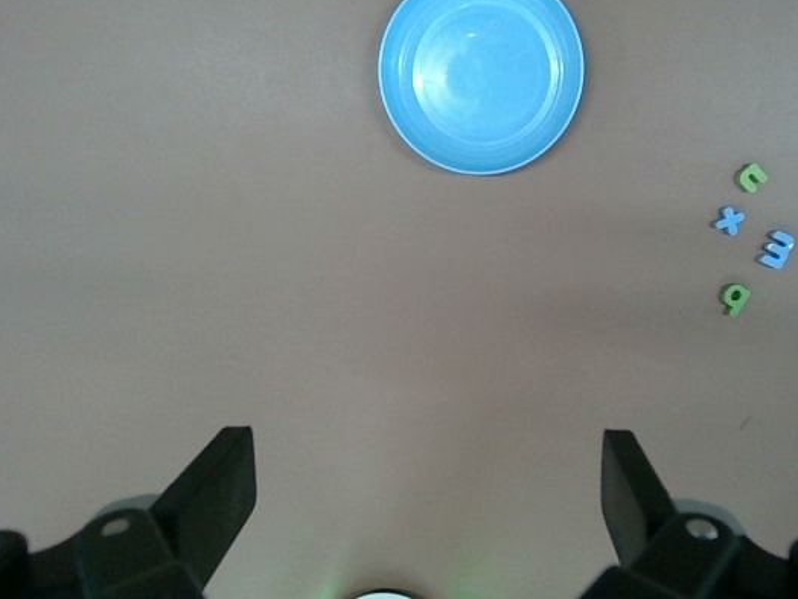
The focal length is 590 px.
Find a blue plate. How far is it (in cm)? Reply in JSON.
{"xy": [481, 64], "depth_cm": 58.9}
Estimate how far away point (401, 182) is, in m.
0.617
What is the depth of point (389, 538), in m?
0.688
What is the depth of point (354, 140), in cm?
61.1
